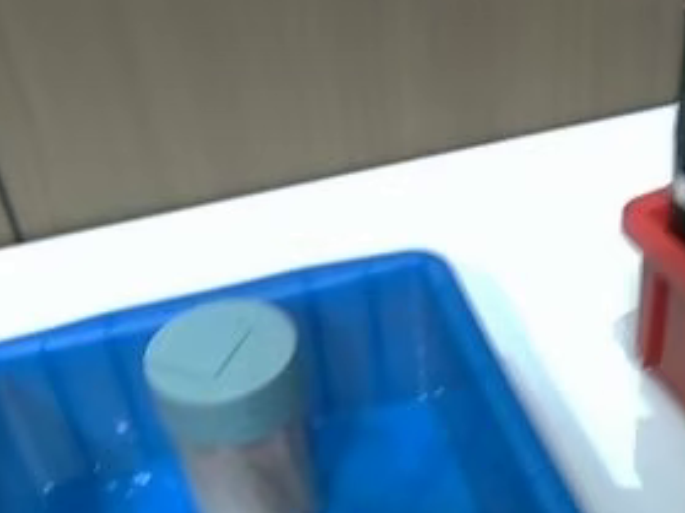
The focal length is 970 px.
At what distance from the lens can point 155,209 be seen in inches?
20.86

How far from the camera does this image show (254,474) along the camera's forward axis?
12.01 inches

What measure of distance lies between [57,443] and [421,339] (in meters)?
0.139

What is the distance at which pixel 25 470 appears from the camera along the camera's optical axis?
1.131 feet

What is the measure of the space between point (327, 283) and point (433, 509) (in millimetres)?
89

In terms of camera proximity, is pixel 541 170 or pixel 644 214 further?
pixel 541 170

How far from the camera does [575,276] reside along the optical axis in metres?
0.455

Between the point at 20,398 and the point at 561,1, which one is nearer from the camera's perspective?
the point at 20,398

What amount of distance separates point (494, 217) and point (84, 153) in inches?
8.42

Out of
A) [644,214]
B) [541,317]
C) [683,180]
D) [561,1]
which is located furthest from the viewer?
[561,1]

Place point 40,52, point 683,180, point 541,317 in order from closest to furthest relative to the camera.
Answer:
point 683,180 < point 541,317 < point 40,52

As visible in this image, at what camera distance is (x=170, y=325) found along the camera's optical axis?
1.028ft

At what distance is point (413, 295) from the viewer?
35.9cm

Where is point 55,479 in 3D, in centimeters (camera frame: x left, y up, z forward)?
(10.7, -8.3, 36.2)

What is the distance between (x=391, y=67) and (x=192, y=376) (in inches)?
10.78

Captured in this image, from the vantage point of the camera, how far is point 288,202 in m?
0.530

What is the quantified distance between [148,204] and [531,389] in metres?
0.239

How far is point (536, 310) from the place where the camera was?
43.7 centimetres

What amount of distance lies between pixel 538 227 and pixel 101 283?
0.725 ft

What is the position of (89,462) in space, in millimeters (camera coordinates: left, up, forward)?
(95, -77, 365)

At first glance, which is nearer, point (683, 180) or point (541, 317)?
point (683, 180)

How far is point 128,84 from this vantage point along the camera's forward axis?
487 mm

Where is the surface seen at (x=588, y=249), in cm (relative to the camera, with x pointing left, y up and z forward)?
(-12.0, 0.4, 47.0)
